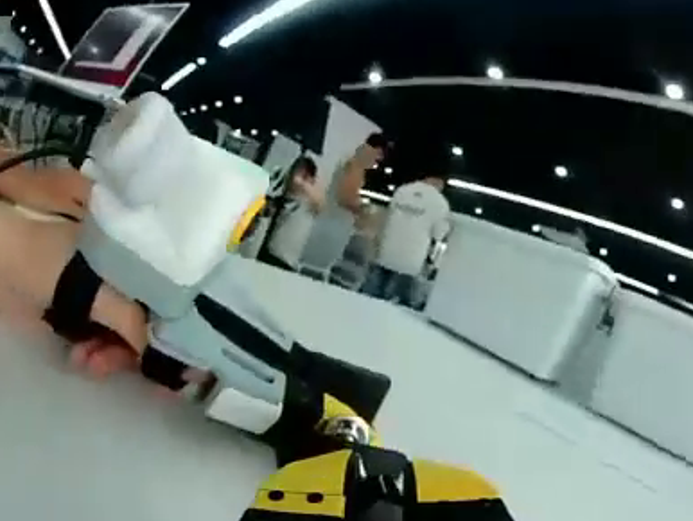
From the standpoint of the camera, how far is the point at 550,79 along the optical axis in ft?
8.525

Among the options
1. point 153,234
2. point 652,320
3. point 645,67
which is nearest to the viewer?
point 153,234

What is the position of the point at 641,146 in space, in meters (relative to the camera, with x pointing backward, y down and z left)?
(-2.774, -1.174, -2.852)

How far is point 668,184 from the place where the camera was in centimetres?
292.5

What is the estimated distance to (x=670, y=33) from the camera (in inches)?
58.51

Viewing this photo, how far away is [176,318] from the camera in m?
0.148

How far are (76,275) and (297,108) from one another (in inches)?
82.26

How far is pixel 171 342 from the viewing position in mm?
141

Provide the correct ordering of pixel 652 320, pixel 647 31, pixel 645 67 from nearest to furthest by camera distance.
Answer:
pixel 652 320, pixel 647 31, pixel 645 67

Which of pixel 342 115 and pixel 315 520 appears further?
pixel 342 115

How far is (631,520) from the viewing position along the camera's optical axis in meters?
0.194

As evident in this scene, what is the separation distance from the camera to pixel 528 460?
27.7 centimetres

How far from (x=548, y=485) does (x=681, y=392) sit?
0.494m

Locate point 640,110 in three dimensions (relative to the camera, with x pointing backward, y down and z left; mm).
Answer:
(-2410, -1376, -2531)

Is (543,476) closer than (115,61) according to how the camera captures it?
Yes

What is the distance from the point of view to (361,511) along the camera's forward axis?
10.1 centimetres

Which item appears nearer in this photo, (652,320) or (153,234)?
(153,234)

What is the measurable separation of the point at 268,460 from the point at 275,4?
3.702 metres

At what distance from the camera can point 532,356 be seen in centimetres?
71.3

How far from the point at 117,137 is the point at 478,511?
160mm

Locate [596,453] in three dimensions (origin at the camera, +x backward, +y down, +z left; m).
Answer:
(-0.350, 0.240, -0.305)

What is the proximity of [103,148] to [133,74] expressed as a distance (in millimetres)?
632

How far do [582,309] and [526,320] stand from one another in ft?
0.410
